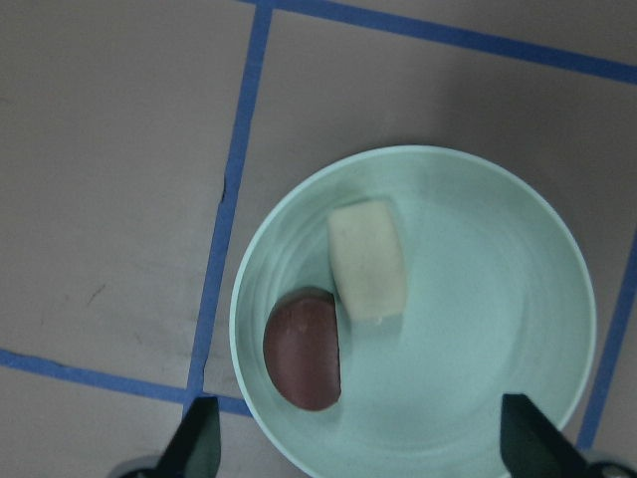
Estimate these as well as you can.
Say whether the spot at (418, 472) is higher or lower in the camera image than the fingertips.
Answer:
lower
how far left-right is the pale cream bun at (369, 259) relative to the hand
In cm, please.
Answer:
right by 1.5 cm
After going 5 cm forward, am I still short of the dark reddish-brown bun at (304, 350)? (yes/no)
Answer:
yes
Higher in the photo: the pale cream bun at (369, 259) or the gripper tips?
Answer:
the pale cream bun at (369, 259)
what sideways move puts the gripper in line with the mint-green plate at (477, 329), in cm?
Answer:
right by 8.0 cm
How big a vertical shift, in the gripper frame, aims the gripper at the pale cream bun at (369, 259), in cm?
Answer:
up by 3.6 cm
